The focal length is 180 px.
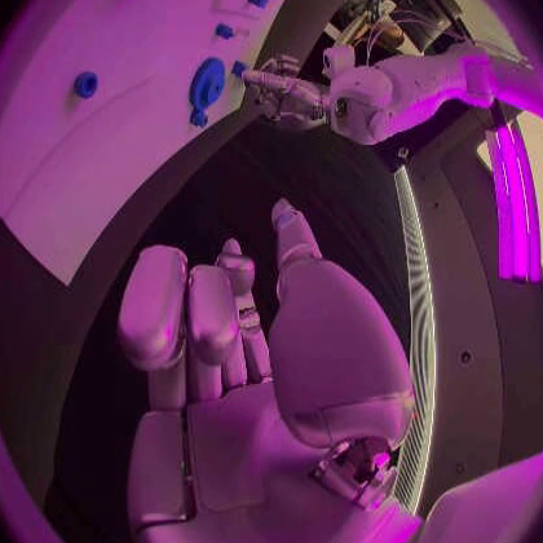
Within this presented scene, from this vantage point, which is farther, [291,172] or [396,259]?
[396,259]

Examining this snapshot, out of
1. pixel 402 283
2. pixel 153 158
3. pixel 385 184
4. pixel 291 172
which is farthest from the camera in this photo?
pixel 385 184

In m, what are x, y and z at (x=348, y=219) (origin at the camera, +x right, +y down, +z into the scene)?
(0.529, -0.294, 1.113)

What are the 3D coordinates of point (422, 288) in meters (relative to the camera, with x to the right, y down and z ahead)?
(1.406, 0.115, 1.252)

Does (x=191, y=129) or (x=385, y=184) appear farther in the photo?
(x=385, y=184)

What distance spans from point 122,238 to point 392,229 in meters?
1.94

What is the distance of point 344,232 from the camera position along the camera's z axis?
1050mm

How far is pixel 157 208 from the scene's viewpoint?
26.5 cm

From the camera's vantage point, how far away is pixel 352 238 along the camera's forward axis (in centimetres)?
107.3

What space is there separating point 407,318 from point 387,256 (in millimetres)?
479

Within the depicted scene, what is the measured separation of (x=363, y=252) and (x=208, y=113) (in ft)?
3.74

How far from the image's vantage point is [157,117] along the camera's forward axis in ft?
0.45

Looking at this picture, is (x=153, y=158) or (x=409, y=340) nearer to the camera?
(x=153, y=158)

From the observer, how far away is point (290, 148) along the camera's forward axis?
1040 mm

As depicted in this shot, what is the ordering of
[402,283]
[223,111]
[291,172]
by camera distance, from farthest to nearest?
[402,283] > [291,172] > [223,111]

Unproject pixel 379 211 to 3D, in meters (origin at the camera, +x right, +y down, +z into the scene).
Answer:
(1.020, -0.468, 1.426)

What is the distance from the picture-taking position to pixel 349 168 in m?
1.37

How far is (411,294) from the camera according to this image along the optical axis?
129.4cm

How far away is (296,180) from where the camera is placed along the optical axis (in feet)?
3.18

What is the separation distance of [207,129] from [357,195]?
1.33 m

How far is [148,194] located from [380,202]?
1891mm

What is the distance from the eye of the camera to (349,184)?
1273mm

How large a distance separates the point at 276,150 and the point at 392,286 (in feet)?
3.86
